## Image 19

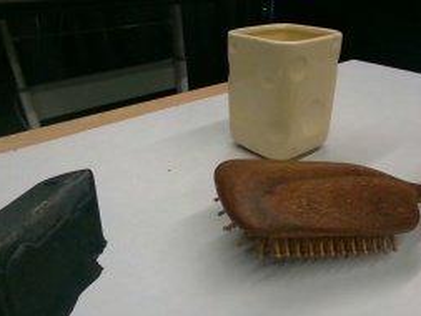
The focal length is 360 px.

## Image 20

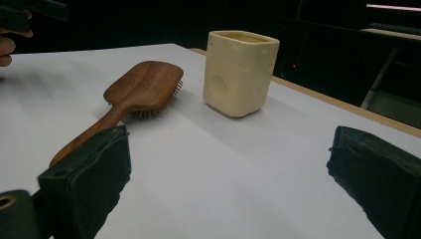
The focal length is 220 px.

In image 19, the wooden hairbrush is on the right.
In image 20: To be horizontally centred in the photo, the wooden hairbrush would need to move right.
